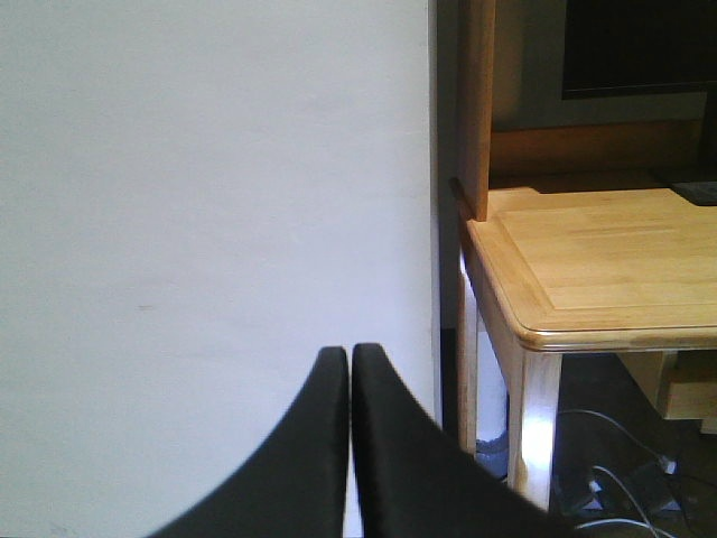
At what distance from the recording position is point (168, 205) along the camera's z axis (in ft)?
2.653

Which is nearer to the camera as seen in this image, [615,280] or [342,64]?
[615,280]

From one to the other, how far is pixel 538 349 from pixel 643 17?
51.4 centimetres

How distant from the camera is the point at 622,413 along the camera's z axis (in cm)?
145.3

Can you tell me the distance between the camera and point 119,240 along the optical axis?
834mm

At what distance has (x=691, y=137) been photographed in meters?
0.932

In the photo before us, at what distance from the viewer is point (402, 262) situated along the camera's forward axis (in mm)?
823

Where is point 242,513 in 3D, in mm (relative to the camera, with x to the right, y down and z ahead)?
(-12, 30, 62)

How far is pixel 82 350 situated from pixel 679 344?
0.841m

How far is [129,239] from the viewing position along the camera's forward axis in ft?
2.734

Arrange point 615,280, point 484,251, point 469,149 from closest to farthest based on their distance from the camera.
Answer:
1. point 615,280
2. point 484,251
3. point 469,149

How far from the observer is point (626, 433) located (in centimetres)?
138.0

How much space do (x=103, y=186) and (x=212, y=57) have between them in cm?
24.8

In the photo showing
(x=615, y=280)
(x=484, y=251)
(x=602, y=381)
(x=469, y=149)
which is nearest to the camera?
(x=615, y=280)

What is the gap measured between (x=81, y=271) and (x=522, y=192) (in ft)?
2.306

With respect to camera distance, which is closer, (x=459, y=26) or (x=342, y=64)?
(x=342, y=64)

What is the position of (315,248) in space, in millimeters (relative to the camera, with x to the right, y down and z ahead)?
(-47, 6, 823)

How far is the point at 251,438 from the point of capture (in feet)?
3.176

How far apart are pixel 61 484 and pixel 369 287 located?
2.299ft

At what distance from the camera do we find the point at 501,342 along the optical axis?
2.068 ft

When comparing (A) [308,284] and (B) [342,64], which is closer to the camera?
(B) [342,64]

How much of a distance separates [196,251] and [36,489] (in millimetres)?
602

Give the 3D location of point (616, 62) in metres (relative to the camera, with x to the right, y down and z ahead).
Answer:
(0.375, -0.254, 0.784)
